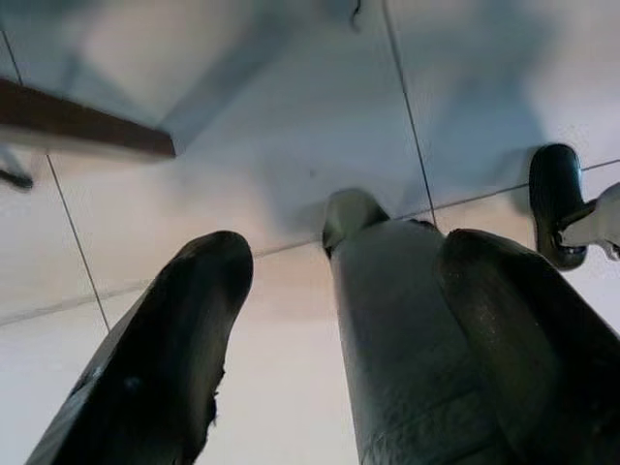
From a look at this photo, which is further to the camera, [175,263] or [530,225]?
[530,225]

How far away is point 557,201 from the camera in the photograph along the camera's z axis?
539 millimetres

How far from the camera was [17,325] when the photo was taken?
60.3 centimetres

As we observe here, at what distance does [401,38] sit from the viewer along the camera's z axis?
0.54m

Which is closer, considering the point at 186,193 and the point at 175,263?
the point at 175,263

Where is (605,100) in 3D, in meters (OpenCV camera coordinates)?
(0.398, -0.181, 0.538)

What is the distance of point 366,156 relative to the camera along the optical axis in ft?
1.83

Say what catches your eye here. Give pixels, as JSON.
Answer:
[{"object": "tiled floor", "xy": [241, 126]}]

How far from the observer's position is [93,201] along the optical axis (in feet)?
1.88

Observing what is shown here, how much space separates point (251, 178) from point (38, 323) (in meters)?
0.40

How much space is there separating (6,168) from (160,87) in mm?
262

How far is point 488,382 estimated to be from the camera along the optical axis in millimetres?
84

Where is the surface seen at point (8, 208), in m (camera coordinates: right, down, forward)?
(-0.454, -0.035, 0.583)

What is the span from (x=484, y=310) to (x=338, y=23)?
1.801 ft

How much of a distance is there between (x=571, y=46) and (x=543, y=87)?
62 millimetres

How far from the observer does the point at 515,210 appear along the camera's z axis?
56.4cm

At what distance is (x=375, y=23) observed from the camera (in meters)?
0.54

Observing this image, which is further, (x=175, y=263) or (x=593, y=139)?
(x=593, y=139)
